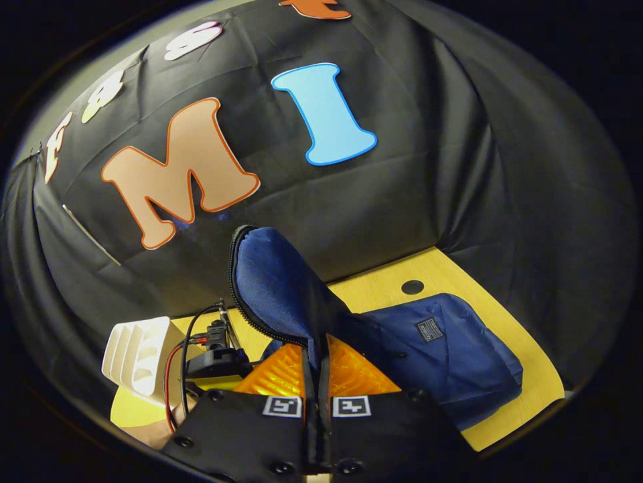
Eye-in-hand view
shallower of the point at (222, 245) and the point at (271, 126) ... The point at (271, 126).
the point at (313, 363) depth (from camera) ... 10 cm.
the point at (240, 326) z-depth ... 54 cm.
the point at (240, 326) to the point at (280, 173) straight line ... 48 cm.
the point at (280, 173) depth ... 44 cm.
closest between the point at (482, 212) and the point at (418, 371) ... The point at (418, 371).
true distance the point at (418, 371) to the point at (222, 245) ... 52 cm.
